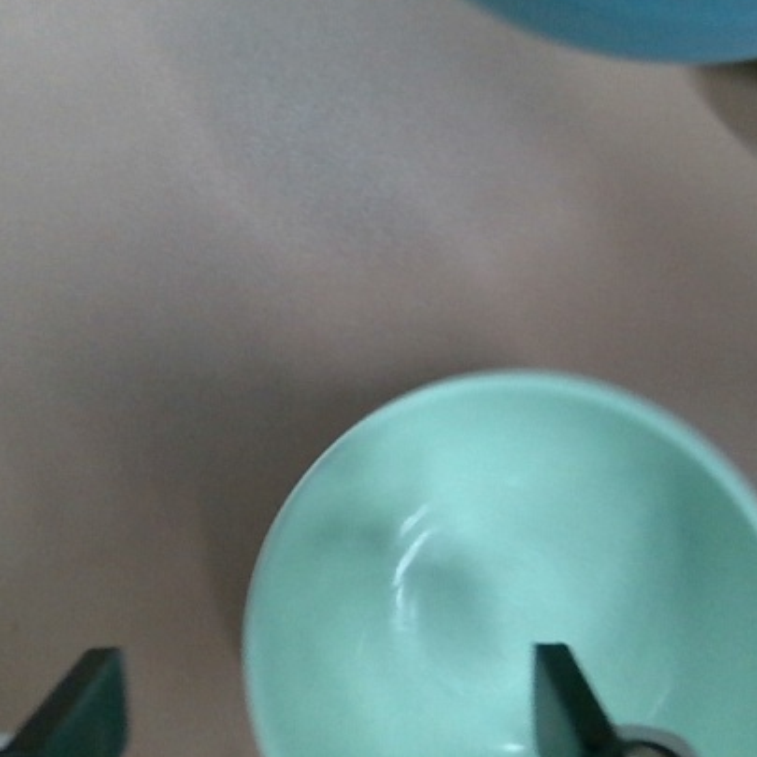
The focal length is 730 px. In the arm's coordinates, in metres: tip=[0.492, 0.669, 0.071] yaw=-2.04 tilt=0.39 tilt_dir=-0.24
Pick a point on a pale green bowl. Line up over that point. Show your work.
Pale green bowl: at (499, 513)
Spot straight below the gripper: (358, 639)
Gap right in the picture ~ 0.045 m
Gap up in the picture ~ 0.037 m
Picture right, in the arm's axes = (cos(yaw), sin(yaw)) = (cos(-2.04), sin(-2.04)) = (-0.452, -0.892)
Picture up, in the arm's axes = (-sin(yaw), cos(yaw)) = (0.892, -0.452)
Move = gap right * picture right + gap up * picture up = 0.045 * (-0.452, -0.892) + 0.037 * (0.892, -0.452) = (0.013, -0.057) m
Target = tip + move = (0.492, 0.669) + (0.013, -0.057) = (0.505, 0.612) m
Distance to move = sqrt(0.013**2 + (-0.057)**2) = 0.058 m
Lined up to begin with (within 0.02 m)? 0.058 >= 0.02, so no
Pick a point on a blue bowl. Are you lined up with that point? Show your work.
Blue bowl: at (686, 2)
Spot straight below the gripper: (358, 639)
Gap right in the picture ~ 0.082 m
Gap up in the picture ~ 0.131 m
Picture right, in the arm's axes = (cos(yaw), sin(yaw)) = (cos(-2.04), sin(-2.04)) = (-0.452, -0.892)
Picture up, in the arm's axes = (-sin(yaw), cos(yaw)) = (0.892, -0.452)
Move = gap right * picture right + gap up * picture up = 0.082 * (-0.452, -0.892) + 0.131 * (0.892, -0.452) = (0.080, -0.132) m
Target = tip + move = (0.492, 0.669) + (0.080, -0.132) = (0.572, 0.537) m
Distance to move = sqrt(0.080**2 + (-0.132)**2) = 0.154 m
Lined up (within 0.02 m)? 0.154 >= 0.02, so no
